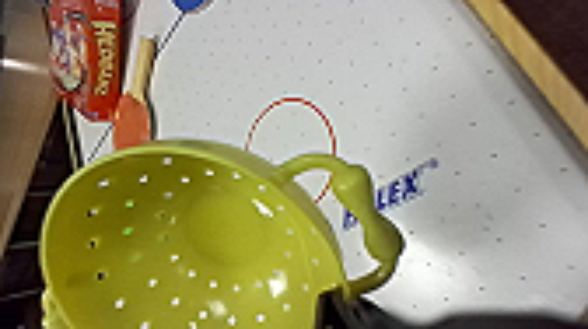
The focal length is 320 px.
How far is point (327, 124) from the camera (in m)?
0.313
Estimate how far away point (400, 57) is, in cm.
26.4
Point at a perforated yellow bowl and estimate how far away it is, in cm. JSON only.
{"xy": [190, 246], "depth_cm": 16.9}
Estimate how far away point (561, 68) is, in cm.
17.7
